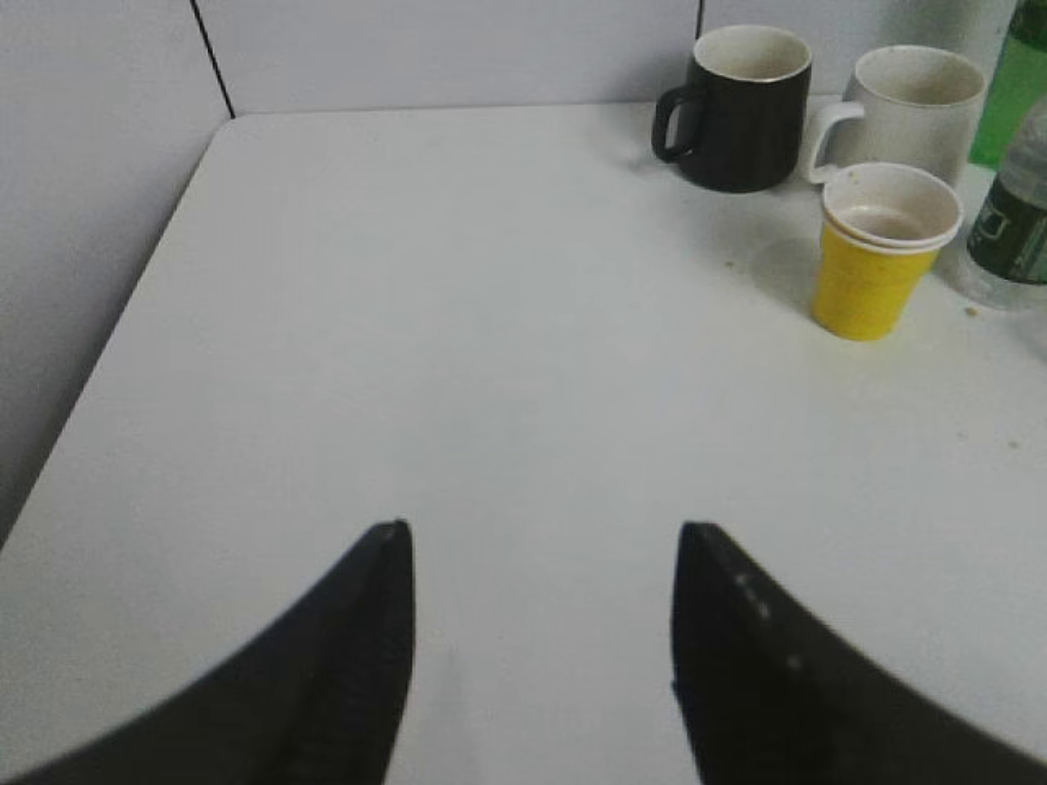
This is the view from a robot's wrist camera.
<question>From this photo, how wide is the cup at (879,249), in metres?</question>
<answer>Looks like 0.066 m.</answer>
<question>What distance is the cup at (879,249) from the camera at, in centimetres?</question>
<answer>It's roughly 42.6 cm from the lens.</answer>
